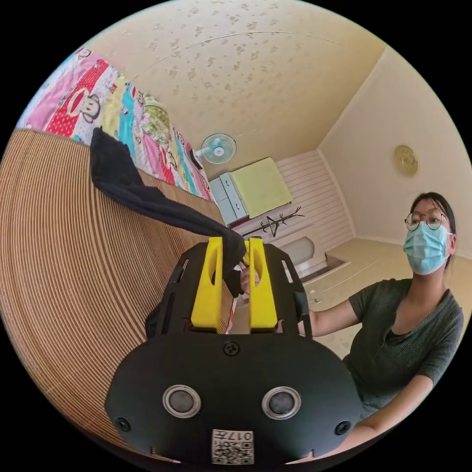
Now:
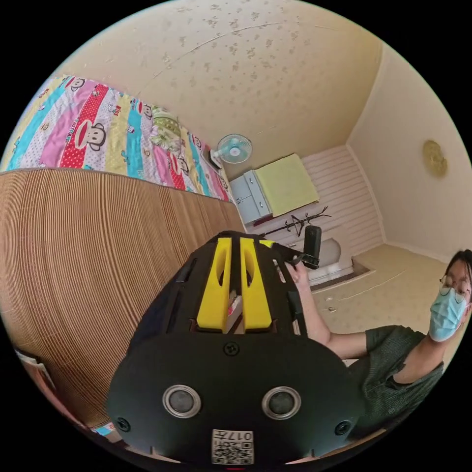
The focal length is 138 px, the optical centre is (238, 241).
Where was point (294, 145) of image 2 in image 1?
[270, 149]
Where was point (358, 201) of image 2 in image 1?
[328, 202]
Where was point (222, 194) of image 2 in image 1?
[206, 194]
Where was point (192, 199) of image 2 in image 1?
[183, 196]
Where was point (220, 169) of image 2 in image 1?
[201, 169]
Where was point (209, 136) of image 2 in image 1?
[192, 134]
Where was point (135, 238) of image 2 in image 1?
[133, 233]
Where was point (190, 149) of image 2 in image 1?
[175, 144]
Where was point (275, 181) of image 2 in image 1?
[250, 183]
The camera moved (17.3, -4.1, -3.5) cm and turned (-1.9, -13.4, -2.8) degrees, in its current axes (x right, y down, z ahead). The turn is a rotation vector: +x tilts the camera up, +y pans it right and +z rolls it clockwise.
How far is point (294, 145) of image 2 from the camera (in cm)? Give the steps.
In image 1: (270, 149)
Lens distortion: too large to triangulate
Depth by eye ≈ 191.7 cm
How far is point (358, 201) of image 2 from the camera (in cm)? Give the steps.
In image 1: (328, 202)
Lens distortion: too large to triangulate
Depth by eye ≈ 215.4 cm
